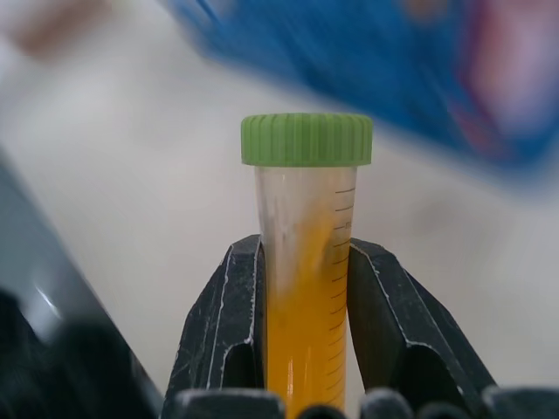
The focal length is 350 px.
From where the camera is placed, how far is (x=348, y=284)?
0.309 ft

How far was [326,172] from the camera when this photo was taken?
0.079 m

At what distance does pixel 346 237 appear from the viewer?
8.7 centimetres

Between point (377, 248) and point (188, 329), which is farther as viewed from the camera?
point (377, 248)

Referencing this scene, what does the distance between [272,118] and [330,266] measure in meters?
0.038

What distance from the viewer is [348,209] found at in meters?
0.087

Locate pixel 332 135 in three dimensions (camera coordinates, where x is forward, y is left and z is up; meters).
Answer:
(0.076, -0.013, 0.016)

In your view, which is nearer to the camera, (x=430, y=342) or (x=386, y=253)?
(x=430, y=342)

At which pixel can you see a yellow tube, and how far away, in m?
(306, 262), 0.083 m

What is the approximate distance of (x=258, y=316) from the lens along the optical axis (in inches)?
2.46

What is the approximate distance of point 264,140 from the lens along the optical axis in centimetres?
7.9

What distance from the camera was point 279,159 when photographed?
0.078 m

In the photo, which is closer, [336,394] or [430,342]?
[430,342]

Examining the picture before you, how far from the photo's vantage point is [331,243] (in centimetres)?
8.4

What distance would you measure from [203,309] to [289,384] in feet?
0.146

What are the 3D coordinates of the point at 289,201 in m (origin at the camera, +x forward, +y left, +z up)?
(0.081, -0.003, 0.002)

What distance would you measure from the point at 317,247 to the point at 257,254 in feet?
0.048
